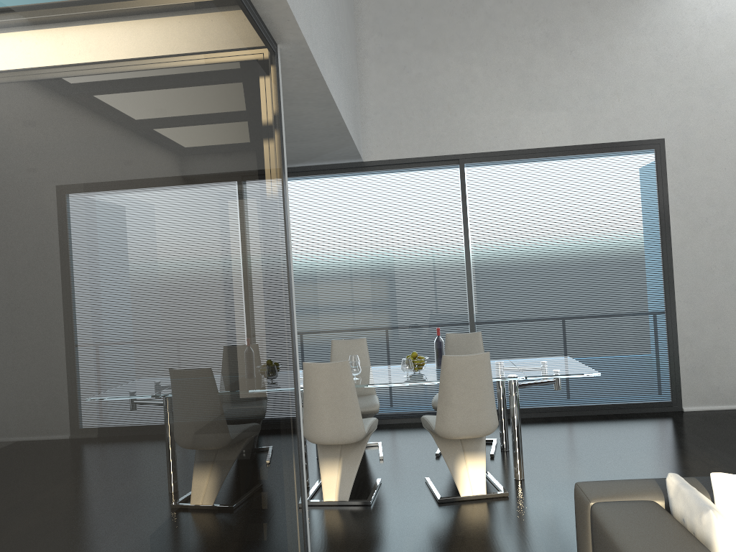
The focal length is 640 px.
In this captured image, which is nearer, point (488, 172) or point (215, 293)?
point (215, 293)

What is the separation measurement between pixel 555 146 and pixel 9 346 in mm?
6089

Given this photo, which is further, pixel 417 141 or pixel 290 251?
pixel 417 141

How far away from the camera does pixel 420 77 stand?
651 centimetres

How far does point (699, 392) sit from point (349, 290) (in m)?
3.61

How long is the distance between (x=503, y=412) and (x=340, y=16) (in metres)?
3.46

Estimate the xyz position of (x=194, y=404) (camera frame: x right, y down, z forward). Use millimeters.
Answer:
(-486, 359, 1784)

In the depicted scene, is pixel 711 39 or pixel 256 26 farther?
pixel 711 39

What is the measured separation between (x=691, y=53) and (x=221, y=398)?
20.3 feet

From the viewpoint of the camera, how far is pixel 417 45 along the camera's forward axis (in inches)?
256

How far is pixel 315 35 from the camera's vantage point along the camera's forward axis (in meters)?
3.59

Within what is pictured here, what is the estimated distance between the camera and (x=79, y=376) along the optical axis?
3.93ft

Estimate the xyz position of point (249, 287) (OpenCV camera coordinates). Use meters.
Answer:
(-0.45, 0.05, 2.43)

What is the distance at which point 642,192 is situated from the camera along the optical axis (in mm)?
6326

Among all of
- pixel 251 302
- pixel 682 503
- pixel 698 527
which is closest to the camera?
pixel 698 527

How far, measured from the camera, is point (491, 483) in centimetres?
447

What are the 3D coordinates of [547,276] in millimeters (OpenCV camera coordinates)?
(1800, 4, 6397)

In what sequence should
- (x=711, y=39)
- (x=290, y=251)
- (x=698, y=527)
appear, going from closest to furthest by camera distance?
1. (x=698, y=527)
2. (x=290, y=251)
3. (x=711, y=39)

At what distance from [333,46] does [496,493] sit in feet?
10.6

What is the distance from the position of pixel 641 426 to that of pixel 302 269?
356 centimetres

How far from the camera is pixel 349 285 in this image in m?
6.58

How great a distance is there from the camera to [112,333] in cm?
134

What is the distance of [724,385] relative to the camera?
6255mm
